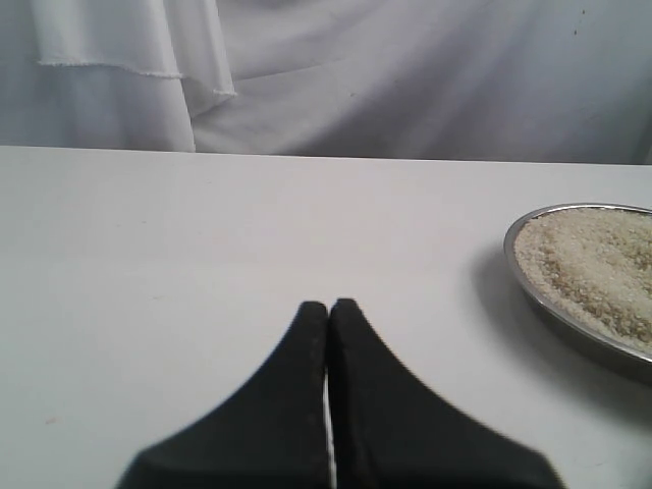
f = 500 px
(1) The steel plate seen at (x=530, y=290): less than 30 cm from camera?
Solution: No
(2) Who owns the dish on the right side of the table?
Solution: The photo does not show who owns the dish.
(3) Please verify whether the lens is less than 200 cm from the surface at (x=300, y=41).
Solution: Yes
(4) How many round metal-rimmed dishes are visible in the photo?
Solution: There is one round metal-rimmed dish visible.
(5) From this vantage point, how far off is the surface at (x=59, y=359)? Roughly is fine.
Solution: 37 cm
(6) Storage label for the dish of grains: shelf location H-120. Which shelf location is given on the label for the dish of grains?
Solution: The label gives the shelf location as H-120.
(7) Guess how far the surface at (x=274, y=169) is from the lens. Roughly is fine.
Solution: 65 cm
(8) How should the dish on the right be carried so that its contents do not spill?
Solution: Keep it level and move slowly.
